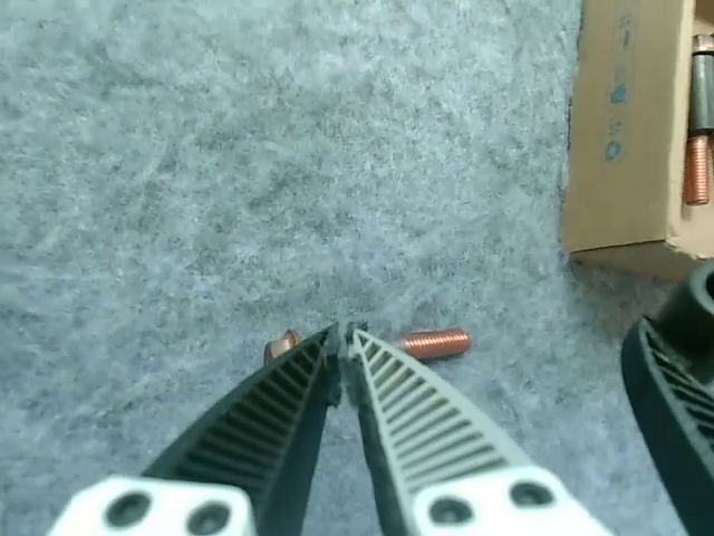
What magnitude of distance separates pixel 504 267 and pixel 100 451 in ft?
0.503

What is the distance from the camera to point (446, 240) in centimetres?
19.3

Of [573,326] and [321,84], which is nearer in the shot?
[321,84]

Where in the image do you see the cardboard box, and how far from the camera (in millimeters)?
(619, 168), 185 millimeters

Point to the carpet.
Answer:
(222,134)

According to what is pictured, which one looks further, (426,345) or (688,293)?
(426,345)

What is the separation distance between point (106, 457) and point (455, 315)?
125 mm

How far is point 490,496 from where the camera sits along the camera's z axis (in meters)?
0.073

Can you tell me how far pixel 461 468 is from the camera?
0.273ft

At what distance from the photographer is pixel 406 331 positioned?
0.183 m

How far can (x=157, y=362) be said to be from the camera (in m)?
0.155

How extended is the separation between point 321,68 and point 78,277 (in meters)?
0.109

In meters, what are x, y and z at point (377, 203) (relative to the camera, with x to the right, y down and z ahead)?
(0.008, -0.024, 0.186)

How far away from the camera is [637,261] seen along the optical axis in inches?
7.72

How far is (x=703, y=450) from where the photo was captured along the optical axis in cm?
9.1

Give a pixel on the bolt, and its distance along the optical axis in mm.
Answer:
(430,344), 179 mm

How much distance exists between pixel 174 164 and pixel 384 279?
0.081m

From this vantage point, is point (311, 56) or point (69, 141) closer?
point (69, 141)

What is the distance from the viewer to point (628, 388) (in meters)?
0.112

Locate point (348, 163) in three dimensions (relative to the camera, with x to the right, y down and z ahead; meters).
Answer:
(-0.003, -0.038, 0.184)
